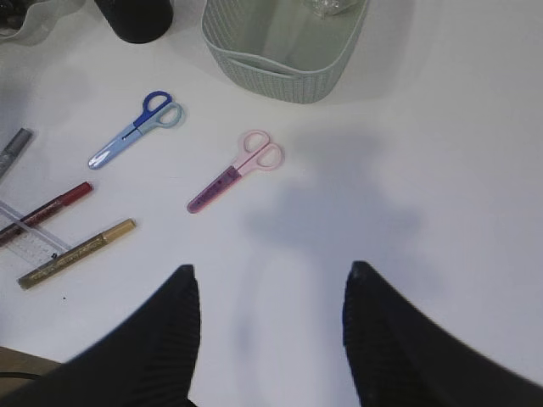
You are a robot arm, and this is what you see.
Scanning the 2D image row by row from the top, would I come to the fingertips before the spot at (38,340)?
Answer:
yes
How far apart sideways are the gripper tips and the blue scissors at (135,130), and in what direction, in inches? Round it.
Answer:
left: 6 in
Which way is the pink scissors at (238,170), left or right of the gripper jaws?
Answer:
left
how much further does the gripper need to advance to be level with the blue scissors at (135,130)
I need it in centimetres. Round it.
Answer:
37 cm
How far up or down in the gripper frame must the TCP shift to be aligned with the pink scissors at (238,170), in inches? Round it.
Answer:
down: 4 in
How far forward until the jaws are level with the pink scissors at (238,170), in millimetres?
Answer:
330 mm
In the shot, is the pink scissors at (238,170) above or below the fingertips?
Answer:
above
